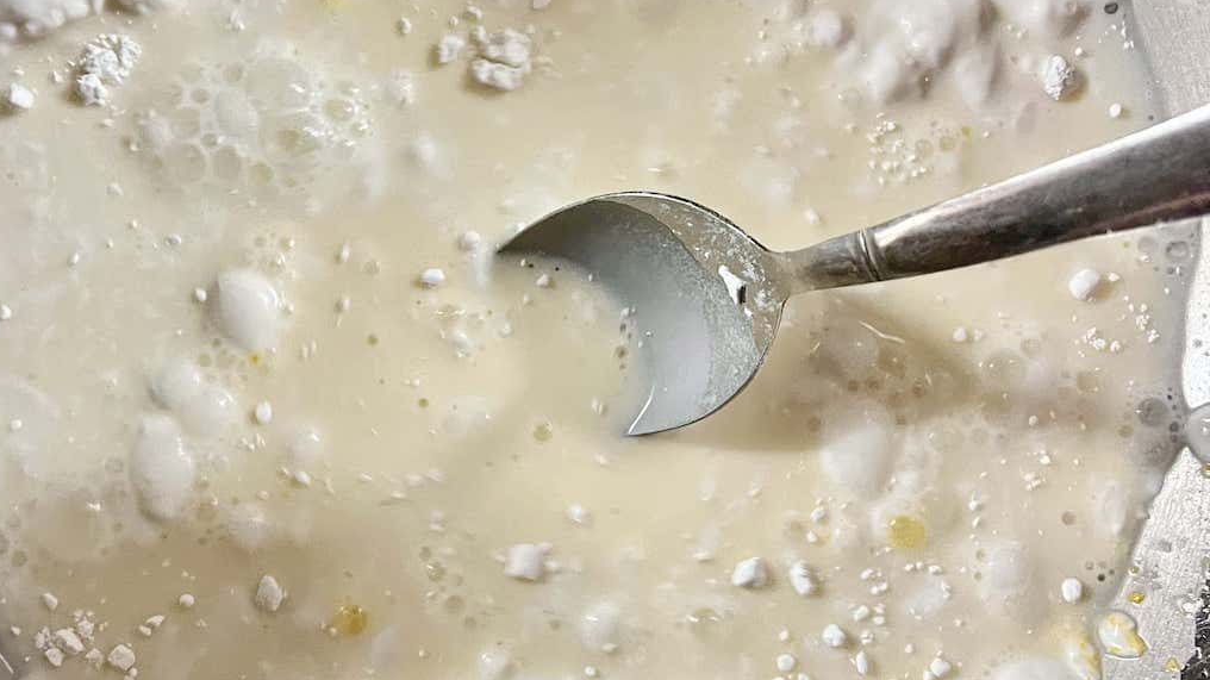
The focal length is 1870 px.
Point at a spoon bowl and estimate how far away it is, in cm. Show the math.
Pixel: (673, 293)
Edge pixels: (578, 201), (749, 376)
Apparent size = sqrt((749 - 578)^2 + (376 - 201)^2) = 245 px
Physical size ≈ 3.8 cm
Depth = focal length * physical size / apparent size = 1870 * 3.8 / 245 = 29.0 cm
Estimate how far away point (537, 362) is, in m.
0.30
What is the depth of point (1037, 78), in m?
0.32
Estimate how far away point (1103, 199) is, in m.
0.24
